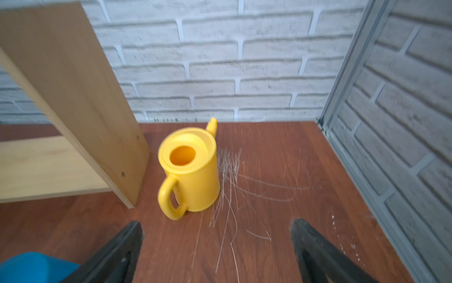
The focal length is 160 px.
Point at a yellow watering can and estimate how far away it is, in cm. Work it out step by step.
Pixel: (187, 149)
Opposite edges: (186, 127), (189, 211)
Size in pixels = √((189 - 186)² + (211 - 127)²) = 84 px
Actual size ≈ 14.7 cm
Distance = focal length · actual size / size in pixels = 160 · 14.7 / 84 = 28.0 cm
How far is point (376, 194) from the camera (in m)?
0.34
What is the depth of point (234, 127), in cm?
47.7
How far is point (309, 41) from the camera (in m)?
0.39
